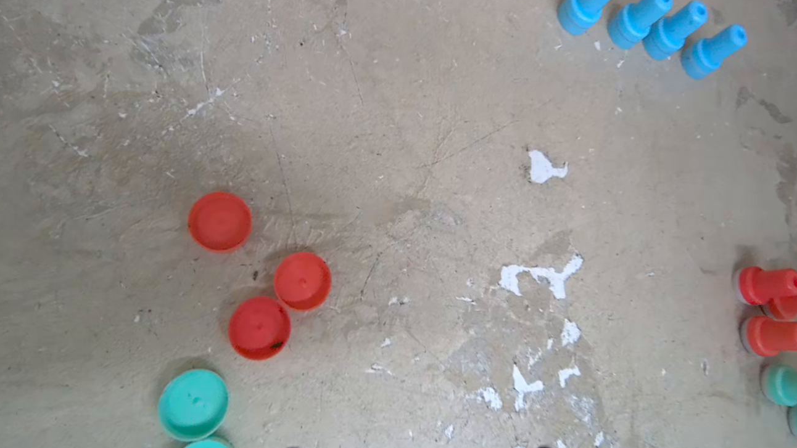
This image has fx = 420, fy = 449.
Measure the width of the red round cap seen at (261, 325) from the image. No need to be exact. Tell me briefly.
3 cm wide.
